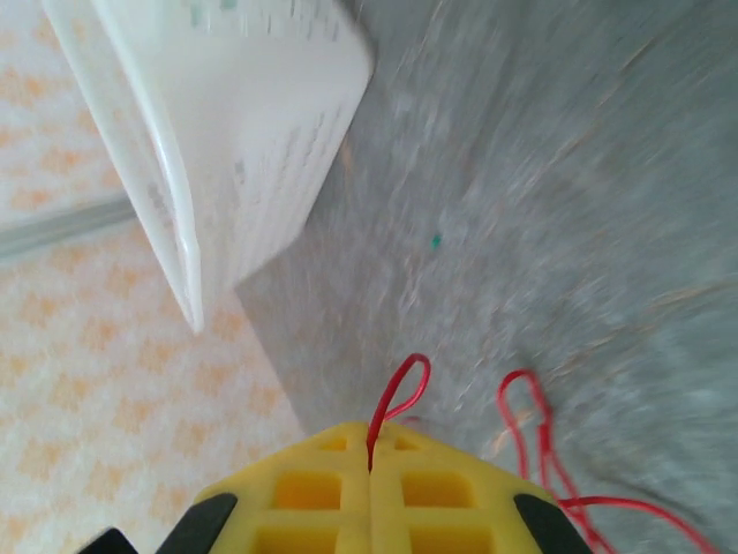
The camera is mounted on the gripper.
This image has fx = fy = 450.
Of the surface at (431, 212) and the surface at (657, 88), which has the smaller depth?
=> surface at (657, 88)
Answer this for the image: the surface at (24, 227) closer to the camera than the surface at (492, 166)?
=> No.
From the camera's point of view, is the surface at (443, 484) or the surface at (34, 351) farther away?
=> surface at (34, 351)
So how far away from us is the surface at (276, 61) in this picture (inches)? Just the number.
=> 6.4
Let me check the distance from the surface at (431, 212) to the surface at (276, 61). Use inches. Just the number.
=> 3.7
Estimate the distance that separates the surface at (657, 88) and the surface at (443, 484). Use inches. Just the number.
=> 4.3
